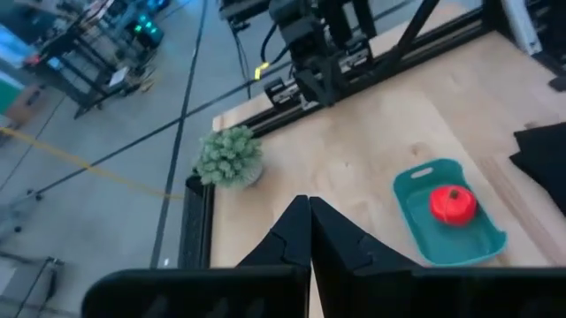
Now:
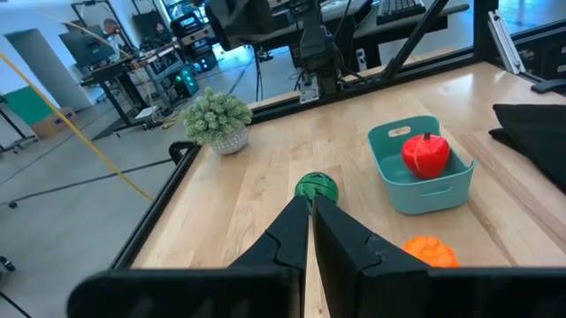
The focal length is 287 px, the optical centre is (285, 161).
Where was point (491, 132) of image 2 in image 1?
[511, 158]
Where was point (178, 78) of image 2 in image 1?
[137, 28]
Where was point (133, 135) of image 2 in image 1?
[115, 105]
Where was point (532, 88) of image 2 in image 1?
[551, 84]
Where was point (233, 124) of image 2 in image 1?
[248, 165]
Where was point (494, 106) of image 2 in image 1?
[516, 134]
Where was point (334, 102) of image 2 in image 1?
[340, 102]
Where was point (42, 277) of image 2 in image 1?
[92, 265]
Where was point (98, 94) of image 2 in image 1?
[55, 64]
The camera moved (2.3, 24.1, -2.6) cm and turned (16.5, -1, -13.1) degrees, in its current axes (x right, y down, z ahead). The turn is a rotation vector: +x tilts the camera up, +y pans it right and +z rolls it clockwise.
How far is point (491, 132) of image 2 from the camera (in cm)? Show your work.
Match in image 1: (511, 158)
Lens distortion: small
With the camera's turn undone = (511, 158) rotated by (-16.5, 1, 13.1) degrees = (519, 300)
Disparity in y = 300 - 132 = 168 px
Pixels from centre = 300 - 161 = 139 px
Depth = (focal length · move down - pixels from centre · move ahead) / disparity = (287 · 24.1 - 139 · (-2.6)) / 168 = (6916.7 - (-361.4)) / 168 = 7278.1 / 168 = 43.3 cm
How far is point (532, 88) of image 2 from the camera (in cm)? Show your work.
Match in image 1: (551, 84)
Lens distortion: small
With the camera's turn undone = (551, 84) rotated by (-16.5, 1, 13.1) degrees = (560, 230)
Disparity in y = 230 - 88 = 142 px
Pixels from centre = 230 - 161 = 69 px
Depth = (focal length · move down - pixels from centre · move ahead) / disparity = (287 · 24.1 - 69 · (-2.6)) / 142 = (6916.7 - (-179.4)) / 142 = 7096.1 / 142 = 50.0 cm
